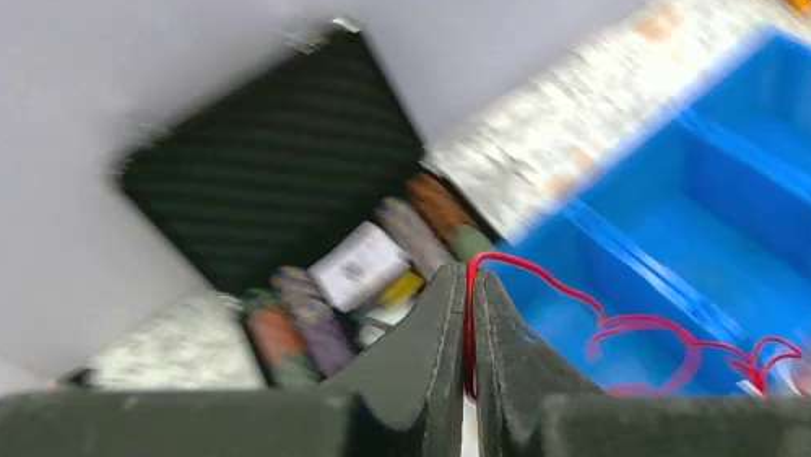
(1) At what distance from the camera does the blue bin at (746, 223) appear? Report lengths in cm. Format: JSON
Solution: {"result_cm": 65.1}
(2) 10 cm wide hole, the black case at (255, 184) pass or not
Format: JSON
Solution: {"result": false}
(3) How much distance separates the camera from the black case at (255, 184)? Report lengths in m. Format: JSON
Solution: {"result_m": 0.709}
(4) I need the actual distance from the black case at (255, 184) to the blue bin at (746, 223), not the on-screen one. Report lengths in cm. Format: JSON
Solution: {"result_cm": 52.7}
